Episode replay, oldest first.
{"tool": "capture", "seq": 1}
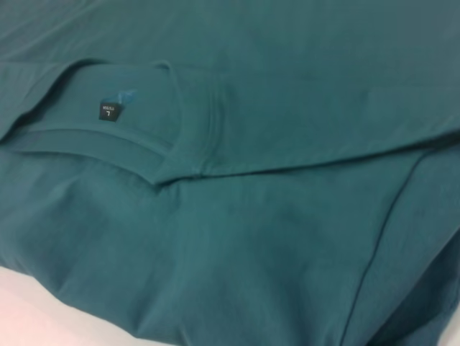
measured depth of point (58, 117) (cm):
37.8
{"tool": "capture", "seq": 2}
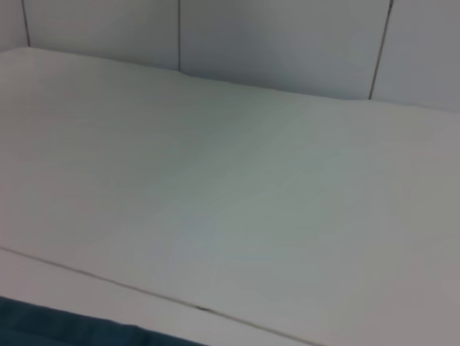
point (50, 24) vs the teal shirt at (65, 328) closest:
teal shirt at (65, 328)
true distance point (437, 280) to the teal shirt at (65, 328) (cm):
32.1
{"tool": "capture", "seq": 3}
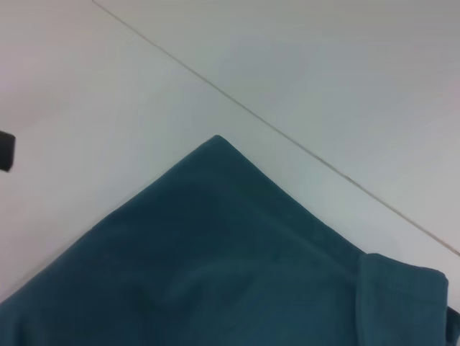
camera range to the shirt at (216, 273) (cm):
32.4
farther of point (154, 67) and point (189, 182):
point (154, 67)
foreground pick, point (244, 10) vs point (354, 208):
point (354, 208)
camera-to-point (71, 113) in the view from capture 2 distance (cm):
71.0
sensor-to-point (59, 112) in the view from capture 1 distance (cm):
38.3
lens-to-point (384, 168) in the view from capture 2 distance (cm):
60.5
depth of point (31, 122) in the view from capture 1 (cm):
38.8
